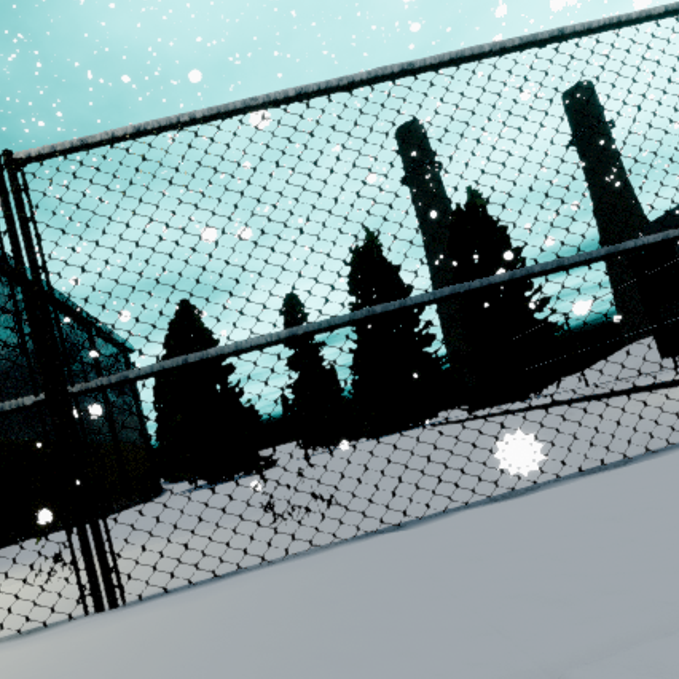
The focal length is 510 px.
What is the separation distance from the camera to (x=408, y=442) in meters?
17.1

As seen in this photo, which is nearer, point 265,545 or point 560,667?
point 560,667

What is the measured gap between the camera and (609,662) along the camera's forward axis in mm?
1060

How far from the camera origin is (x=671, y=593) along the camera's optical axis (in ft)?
4.49

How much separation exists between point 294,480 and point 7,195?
10891 mm

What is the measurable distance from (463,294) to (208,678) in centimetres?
271

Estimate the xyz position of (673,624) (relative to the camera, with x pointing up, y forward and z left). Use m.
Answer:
(-0.69, 1.21, -0.80)

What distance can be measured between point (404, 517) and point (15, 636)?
8.07 ft

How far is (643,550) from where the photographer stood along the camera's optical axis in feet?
5.75

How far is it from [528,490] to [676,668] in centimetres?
235

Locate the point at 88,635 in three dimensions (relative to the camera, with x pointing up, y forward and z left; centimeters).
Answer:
(-155, 240, 131)

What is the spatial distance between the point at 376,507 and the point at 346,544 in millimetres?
1079

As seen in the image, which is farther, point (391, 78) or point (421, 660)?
point (391, 78)

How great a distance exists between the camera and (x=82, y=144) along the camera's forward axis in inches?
136

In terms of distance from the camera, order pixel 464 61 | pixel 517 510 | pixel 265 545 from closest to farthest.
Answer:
pixel 517 510
pixel 265 545
pixel 464 61

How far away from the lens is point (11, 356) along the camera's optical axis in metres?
27.4

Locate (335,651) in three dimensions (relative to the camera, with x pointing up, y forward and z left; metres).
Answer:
(-0.99, 1.50, 0.01)

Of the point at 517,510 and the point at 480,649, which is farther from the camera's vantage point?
the point at 517,510

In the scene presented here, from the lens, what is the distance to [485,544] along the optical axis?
90.7 inches

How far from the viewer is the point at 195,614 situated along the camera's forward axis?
2288 mm

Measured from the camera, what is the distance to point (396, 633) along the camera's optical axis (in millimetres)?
1527

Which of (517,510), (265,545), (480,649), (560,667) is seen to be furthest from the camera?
(265,545)

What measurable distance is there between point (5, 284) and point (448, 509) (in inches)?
1322
